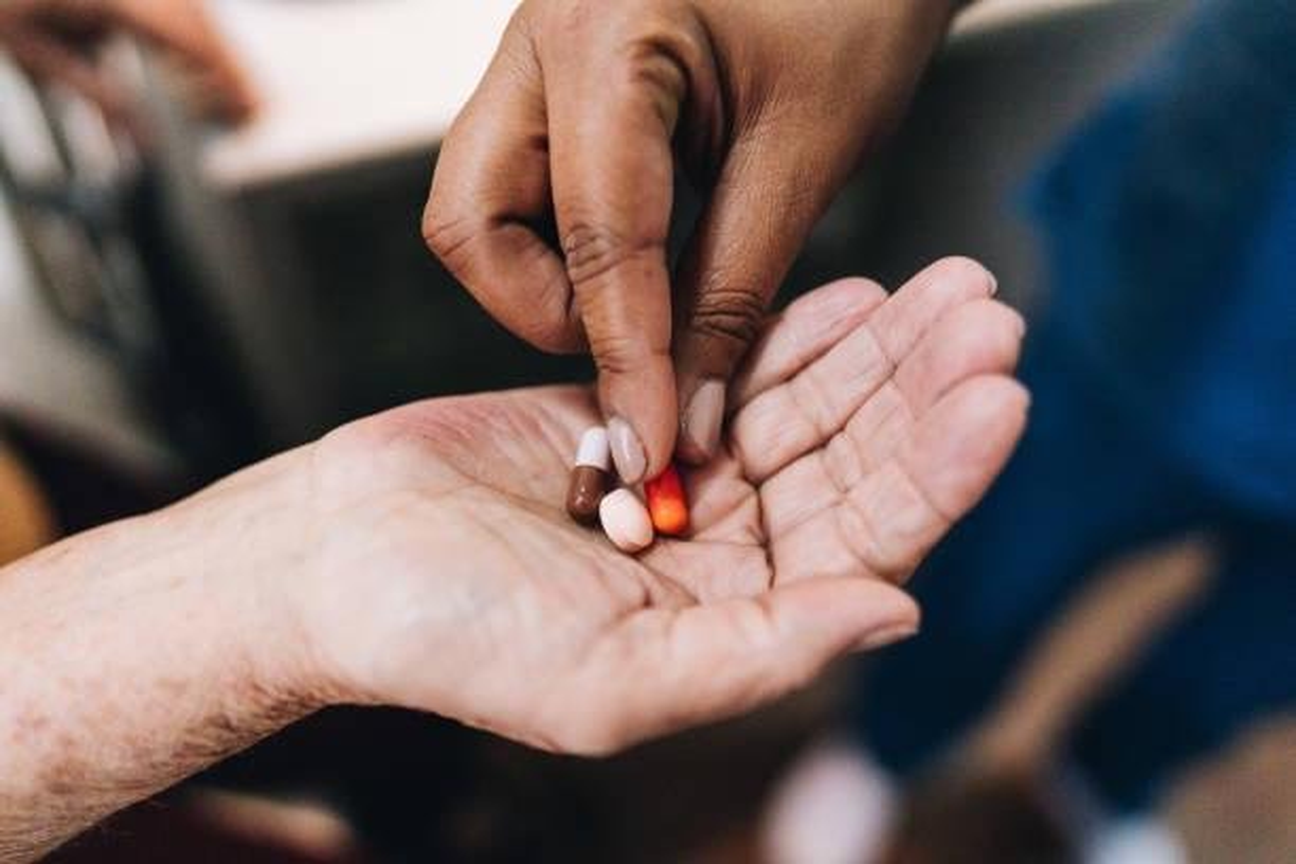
Before I do anything, I need to know how wide the pill located at (x=589, y=477) is.
=> Approximately 0.7 centimeters
How much length does the pill located at (x=589, y=477) have?
=> Approximately 1.9 centimeters
The pill located at (x=589, y=477) — depth?
=> Approximately 28.0 centimeters
